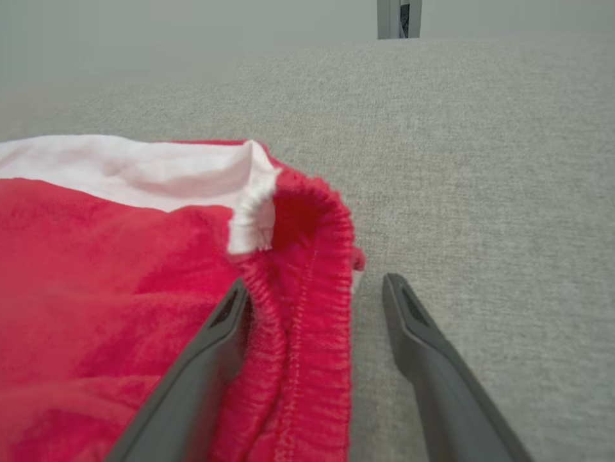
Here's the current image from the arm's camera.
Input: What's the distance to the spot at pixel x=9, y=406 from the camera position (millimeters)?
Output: 83 millimeters.
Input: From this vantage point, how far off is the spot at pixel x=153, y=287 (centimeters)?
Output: 11 centimeters or so.
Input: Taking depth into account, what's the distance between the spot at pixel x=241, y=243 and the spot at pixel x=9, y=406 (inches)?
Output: 3 inches
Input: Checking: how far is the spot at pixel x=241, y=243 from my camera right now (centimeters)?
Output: Estimated at 8 centimeters.
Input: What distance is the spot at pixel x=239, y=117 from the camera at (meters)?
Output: About 0.20 meters from the camera.
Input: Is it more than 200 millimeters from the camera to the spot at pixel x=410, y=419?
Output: no
